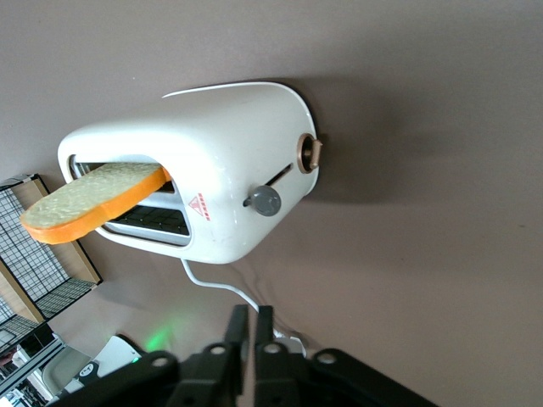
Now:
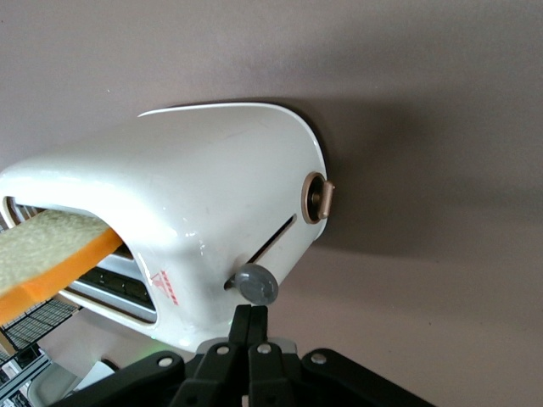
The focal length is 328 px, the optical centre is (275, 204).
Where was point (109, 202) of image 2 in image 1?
[161, 145]
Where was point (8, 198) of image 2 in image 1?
[70, 157]
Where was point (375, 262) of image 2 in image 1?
[357, 210]
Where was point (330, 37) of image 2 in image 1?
[316, 29]
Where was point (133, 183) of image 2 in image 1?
[179, 131]
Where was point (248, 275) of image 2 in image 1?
[260, 193]
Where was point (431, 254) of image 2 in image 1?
[399, 199]
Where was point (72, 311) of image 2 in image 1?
[91, 286]
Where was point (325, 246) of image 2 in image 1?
[317, 200]
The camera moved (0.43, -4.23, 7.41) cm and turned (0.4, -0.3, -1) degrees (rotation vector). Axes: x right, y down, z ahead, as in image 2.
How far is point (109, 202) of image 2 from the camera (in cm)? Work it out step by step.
Match in image 1: (161, 145)
Lens distortion: small
With the camera's turn undone = (161, 145) rotated by (-0.4, 0.3, 1) degrees = (164, 146)
Disparity in y = 146 - 202 = -56 px
Pixels from centre = 146 - 204 = -58 px
Depth = (focal length * move down - pixels from centre * move ahead) / disparity = (328 * (-4.23) - (-58) * 7.41) / (-56) = (-1387.44 - (-429.78)) / (-56) = -957.66 / (-56) = 17.1 cm
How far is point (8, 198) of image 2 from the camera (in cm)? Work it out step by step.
Match in image 1: (70, 157)
Lens distortion: small
With the camera's turn undone = (70, 157) rotated by (-0.4, 0.3, 1) degrees = (73, 156)
Disparity in x = 73 - 8 = 65 px
Pixels from centre = 73 - 275 = -202 px
Depth = (focal length * move right - pixels from centre * move ahead) / disparity = (328 * 0.43 - (-202) * 7.41) / 65 = (141.04 - (-1496.82)) / 65 = 1637.86 / 65 = 25.2 cm
